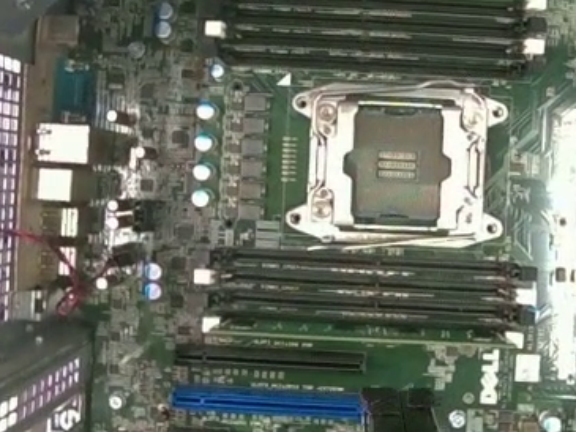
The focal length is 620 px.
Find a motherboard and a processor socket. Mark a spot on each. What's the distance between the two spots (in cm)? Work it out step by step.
Motherboard: at (347, 166), depth ~ 29.9 cm
Processor socket: at (396, 158), depth ~ 30.0 cm
Offset in the image plane ~ 2.4 cm
Depth offset = 30.0 - 29.9 = 0.1 cm
Straight-line distance = sqrt(offset in the image plane**2 + depth offset**2) = sqrt(2.4**2 + 0.1**2) = 2.4 cm
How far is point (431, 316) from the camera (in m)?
0.30
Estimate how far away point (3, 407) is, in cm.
22.7
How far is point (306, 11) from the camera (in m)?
0.30
